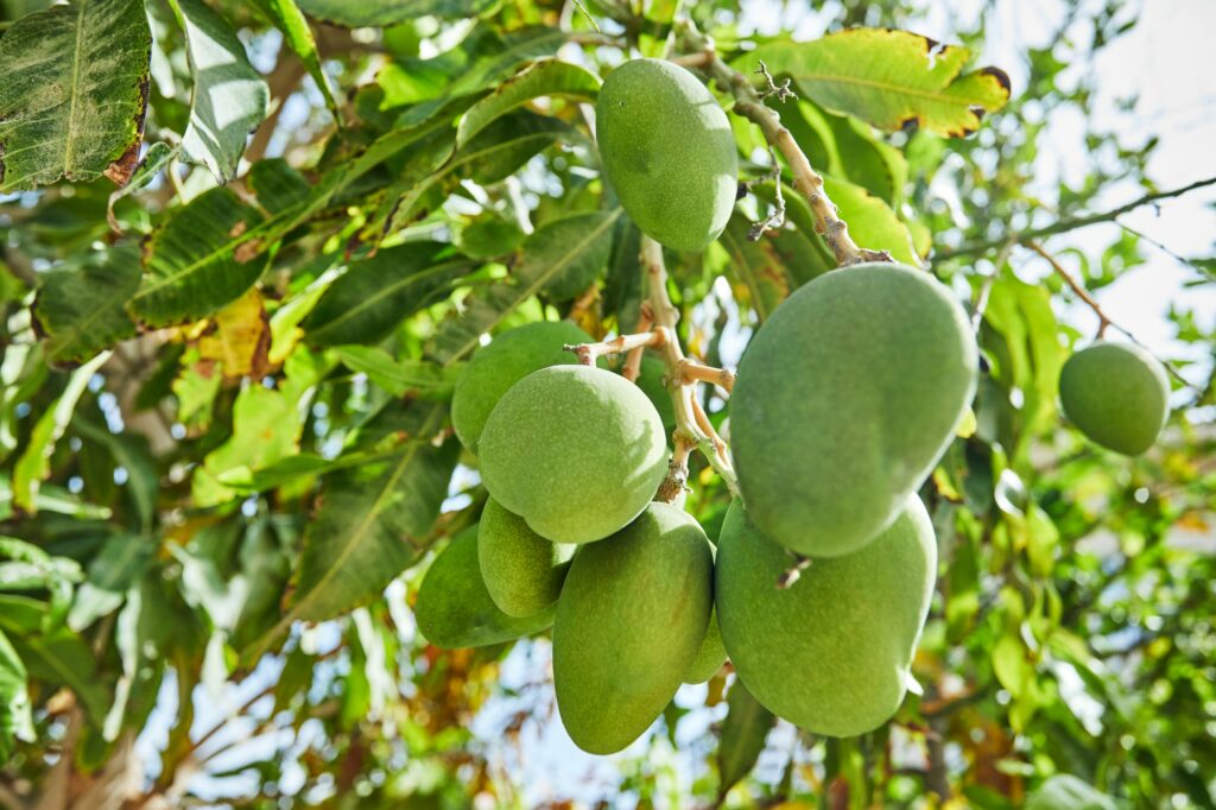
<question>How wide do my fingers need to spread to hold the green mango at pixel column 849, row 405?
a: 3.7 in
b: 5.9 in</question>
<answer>a</answer>
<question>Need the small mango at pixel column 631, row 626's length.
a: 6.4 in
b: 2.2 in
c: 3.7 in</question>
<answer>c</answer>
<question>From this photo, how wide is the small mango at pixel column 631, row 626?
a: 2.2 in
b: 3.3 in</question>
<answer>a</answer>
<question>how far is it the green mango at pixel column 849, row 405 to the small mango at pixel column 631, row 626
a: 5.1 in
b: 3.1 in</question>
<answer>a</answer>
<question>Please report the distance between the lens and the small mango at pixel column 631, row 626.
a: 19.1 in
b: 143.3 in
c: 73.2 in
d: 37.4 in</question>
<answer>a</answer>
